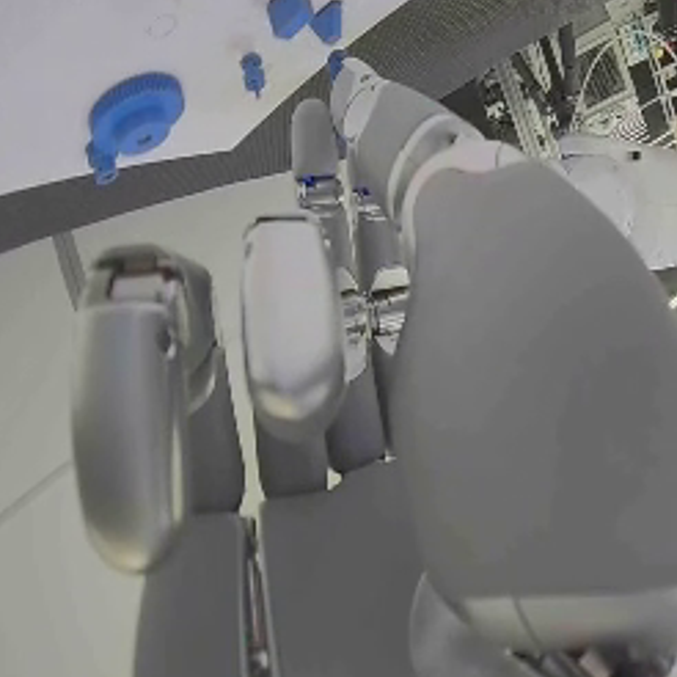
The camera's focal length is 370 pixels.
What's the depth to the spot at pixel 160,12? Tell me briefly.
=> Roughly 14.6 centimetres from the viewpoint.
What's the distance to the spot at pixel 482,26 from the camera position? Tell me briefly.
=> About 34.1 centimetres from the camera.
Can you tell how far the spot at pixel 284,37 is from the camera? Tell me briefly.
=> Roughly 17.5 centimetres from the viewpoint.
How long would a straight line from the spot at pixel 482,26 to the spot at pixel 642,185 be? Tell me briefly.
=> 24.1 centimetres or so.
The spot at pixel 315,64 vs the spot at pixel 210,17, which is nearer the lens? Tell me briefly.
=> Pretty sure it's the spot at pixel 210,17.
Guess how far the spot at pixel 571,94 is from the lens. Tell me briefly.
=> Close to 55.8 centimetres.
